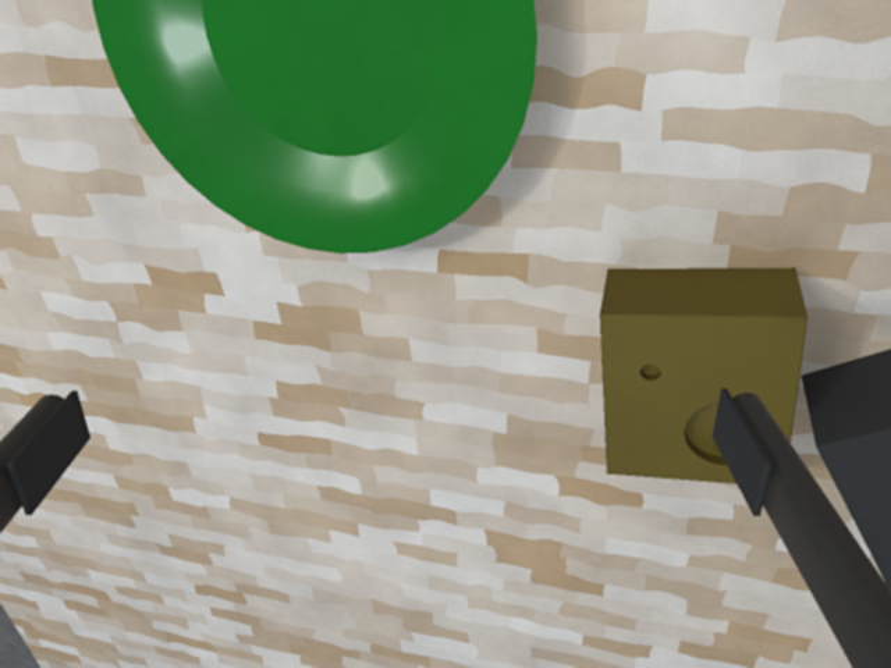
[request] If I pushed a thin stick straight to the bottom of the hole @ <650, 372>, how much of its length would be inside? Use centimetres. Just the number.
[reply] 0.4
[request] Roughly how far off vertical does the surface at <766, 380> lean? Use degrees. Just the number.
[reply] 90
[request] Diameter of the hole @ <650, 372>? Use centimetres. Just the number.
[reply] 0.8
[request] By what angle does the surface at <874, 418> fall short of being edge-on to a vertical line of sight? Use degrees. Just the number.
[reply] 0
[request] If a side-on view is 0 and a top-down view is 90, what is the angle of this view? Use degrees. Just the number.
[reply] 52
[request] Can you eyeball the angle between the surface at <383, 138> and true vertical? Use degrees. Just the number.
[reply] 89
